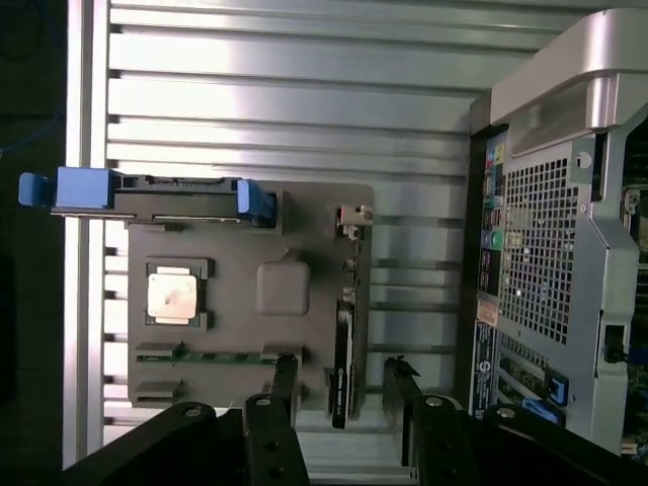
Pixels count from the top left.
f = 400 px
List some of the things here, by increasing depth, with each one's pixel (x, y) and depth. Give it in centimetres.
1. silver computer case: [564, 300], 23.3 cm
2. green RAM stick: [180, 356], 34.4 cm
3. gray motherboard mockup: [213, 308], 35.9 cm

